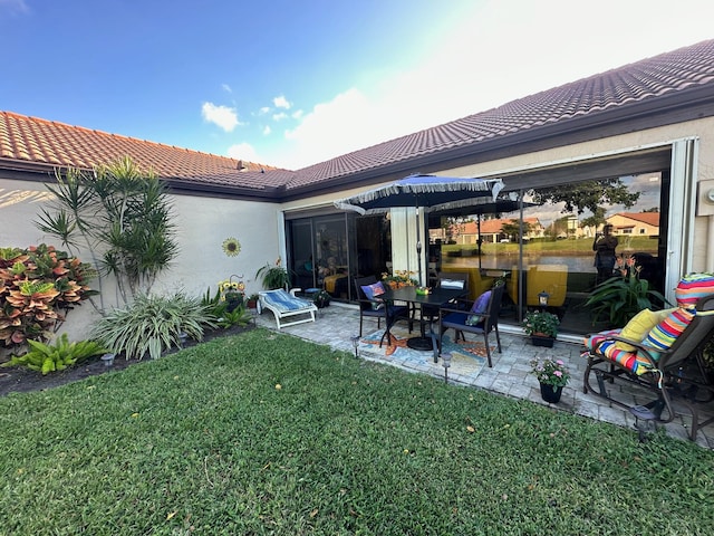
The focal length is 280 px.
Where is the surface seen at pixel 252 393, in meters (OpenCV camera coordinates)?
(-1.25, 1.50, 3.36)

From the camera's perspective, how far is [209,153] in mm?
11172

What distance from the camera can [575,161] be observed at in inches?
169

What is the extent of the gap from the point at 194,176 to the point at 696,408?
30.7 ft

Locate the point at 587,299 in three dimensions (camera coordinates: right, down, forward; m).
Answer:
(3.86, 0.53, 4.73)

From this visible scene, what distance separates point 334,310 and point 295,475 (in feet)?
17.7

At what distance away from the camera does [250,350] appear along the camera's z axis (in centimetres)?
478

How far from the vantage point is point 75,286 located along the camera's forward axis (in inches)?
192

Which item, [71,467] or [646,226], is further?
[646,226]

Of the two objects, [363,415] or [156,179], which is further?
[156,179]

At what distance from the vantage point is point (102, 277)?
5.84 metres

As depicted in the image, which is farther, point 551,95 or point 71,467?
point 551,95

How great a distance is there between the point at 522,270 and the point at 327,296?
4821 millimetres

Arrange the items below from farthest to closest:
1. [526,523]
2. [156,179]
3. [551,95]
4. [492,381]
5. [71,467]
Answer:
[551,95], [156,179], [492,381], [71,467], [526,523]

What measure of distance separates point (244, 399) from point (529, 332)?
4.29 meters

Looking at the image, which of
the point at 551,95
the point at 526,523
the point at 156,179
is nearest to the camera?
the point at 526,523

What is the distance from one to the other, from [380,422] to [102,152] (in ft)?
28.8

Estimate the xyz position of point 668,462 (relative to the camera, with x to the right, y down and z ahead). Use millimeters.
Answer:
(2337, 1459, 2111)

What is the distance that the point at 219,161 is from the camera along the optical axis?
10.8 metres

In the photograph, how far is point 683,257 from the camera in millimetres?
3678

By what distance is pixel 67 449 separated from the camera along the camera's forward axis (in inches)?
98.9

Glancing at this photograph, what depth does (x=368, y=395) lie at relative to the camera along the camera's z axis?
10.5 ft

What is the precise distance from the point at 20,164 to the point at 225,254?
155 inches
